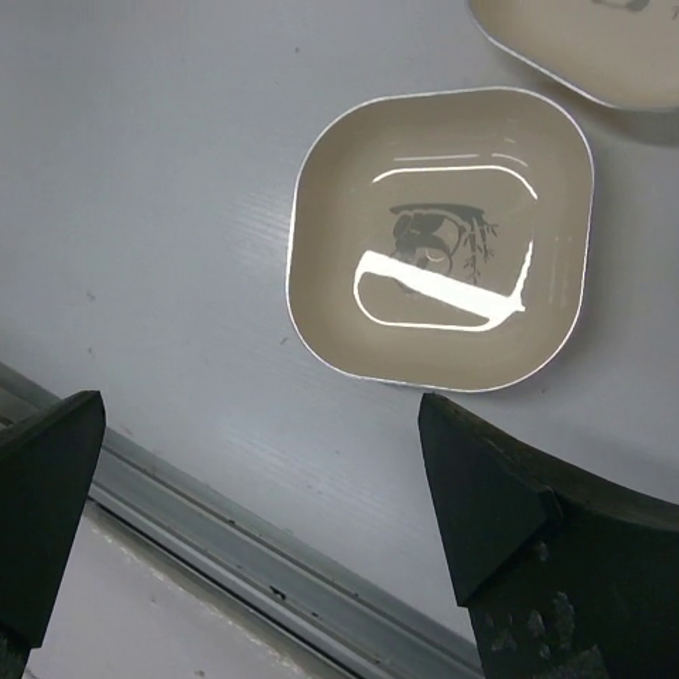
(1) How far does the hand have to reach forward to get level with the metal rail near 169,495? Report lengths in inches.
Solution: 3.1
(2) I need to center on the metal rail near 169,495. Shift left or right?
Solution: left
